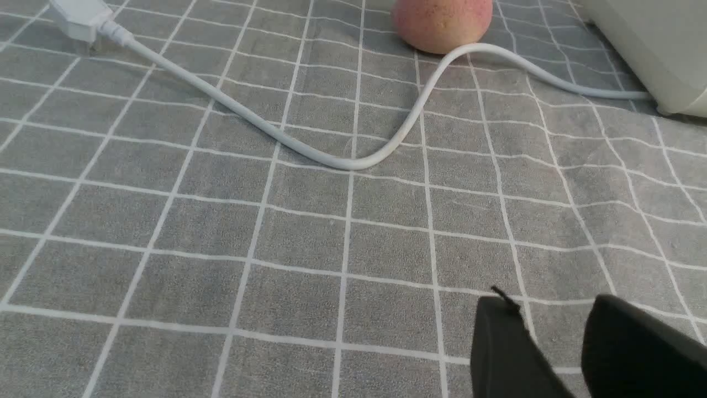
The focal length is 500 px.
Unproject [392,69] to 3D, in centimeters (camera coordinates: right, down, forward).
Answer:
(2.8, -10.7, 39.1)

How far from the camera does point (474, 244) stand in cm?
27.8

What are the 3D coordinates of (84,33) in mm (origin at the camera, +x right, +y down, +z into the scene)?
(-169, -107, 311)

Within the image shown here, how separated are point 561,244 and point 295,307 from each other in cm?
16.5

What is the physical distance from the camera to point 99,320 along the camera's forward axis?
19.6cm

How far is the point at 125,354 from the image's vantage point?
18.9 centimetres

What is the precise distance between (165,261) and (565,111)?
1.081ft

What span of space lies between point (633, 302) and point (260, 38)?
30.4 centimetres

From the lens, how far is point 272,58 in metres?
0.360

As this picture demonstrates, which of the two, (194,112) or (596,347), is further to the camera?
(194,112)

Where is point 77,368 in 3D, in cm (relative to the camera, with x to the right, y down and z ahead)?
(-10.1, 5.9, 18.2)

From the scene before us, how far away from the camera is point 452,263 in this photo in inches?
10.38

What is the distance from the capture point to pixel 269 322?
0.699 feet

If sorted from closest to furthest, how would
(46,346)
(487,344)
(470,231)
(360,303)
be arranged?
(487,344)
(46,346)
(360,303)
(470,231)

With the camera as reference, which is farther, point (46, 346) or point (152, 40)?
point (152, 40)

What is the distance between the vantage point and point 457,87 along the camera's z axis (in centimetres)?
39.4

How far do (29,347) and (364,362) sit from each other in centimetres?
12.7

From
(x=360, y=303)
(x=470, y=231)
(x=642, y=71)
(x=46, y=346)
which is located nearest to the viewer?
(x=46, y=346)

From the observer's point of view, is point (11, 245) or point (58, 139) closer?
point (11, 245)

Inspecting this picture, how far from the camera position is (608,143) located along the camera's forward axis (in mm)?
384

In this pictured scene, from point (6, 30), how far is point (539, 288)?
1.144 ft

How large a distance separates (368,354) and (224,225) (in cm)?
9.3

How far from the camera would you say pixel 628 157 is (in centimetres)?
37.5
